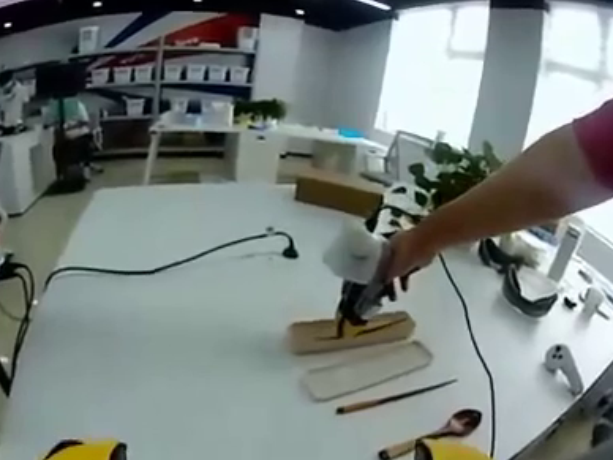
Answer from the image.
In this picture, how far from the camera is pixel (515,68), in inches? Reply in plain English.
The depth of pixel (515,68) is 92.2 in.

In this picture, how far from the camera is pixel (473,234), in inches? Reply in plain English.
The depth of pixel (473,234) is 15.5 in.

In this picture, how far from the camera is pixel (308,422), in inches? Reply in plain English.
The depth of pixel (308,422) is 14.5 in.

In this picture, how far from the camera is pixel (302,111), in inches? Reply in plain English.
The depth of pixel (302,111) is 231.4 in.

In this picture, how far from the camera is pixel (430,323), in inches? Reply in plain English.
The depth of pixel (430,323) is 24.5 in.

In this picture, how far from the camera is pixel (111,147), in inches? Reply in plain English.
The depth of pixel (111,147) is 197.7 in.

